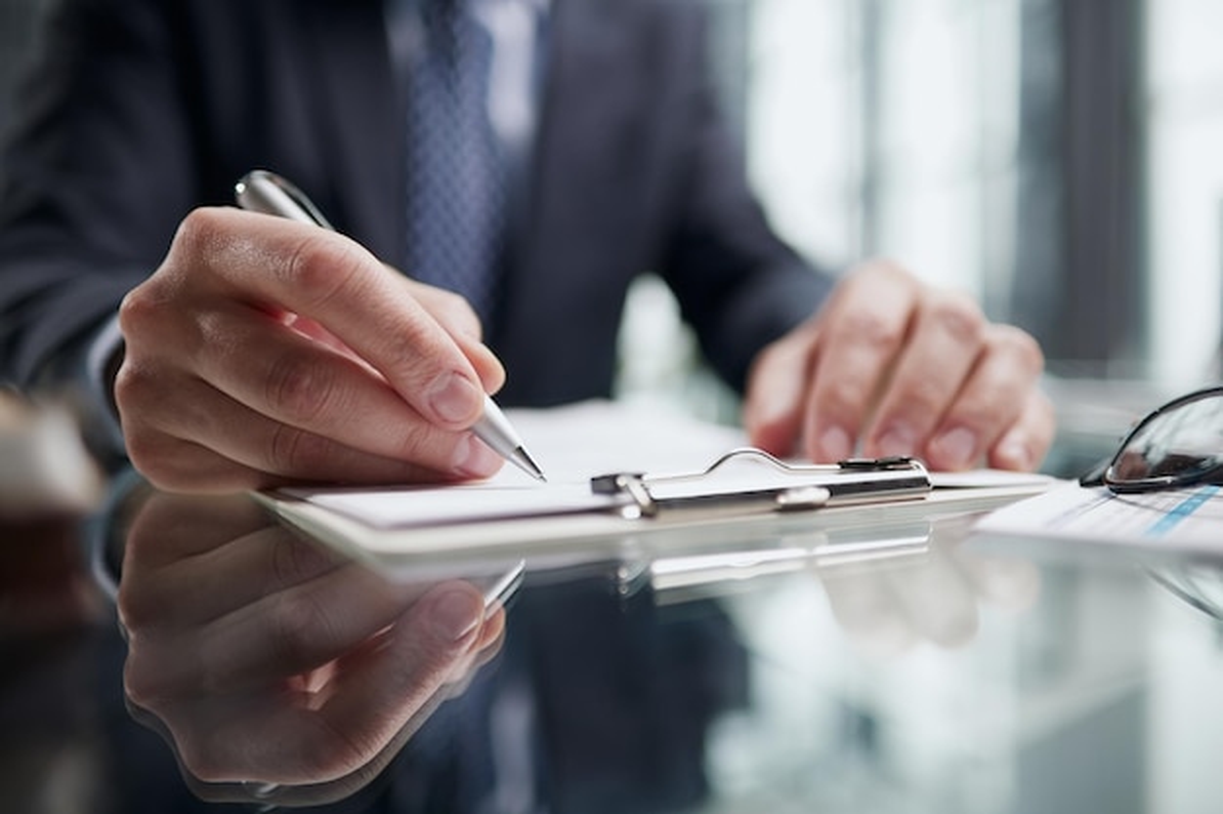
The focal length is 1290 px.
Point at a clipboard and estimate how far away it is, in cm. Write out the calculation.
Location: (626, 512)
Endpoints: (280, 518), (1036, 488)
Apparent span = √((1036 − 280)² + (518 − 488)²) = 757 px
Real span ≈ 21.2 cm
Distance = focal length × real span ÷ apparent span = 1290 × 21.2 ÷ 757 = 36.1 cm
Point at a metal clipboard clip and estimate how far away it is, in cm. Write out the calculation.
Location: (766, 487)
Endpoints: (594, 490), (927, 479)
Apparent span = √((927 − 594)² + (490 − 479)²) = 333 px
Real span ≈ 9.8 cm
Distance = focal length × real span ÷ apparent span = 1290 × 9.8 ÷ 333 = 38.0 cm
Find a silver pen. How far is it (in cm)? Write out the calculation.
Location: (301, 209)
Endpoints: (251, 174), (544, 479)
Apparent span = √((544 − 251)² + (479 − 174)²) = 423 px
Real span ≈ 15.1 cm
Distance = focal length × real span ÷ apparent span = 1290 × 15.1 ÷ 423 = 46.0 cm
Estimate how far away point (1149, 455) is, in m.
0.415
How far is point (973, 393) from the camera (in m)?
0.505
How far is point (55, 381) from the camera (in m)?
0.593
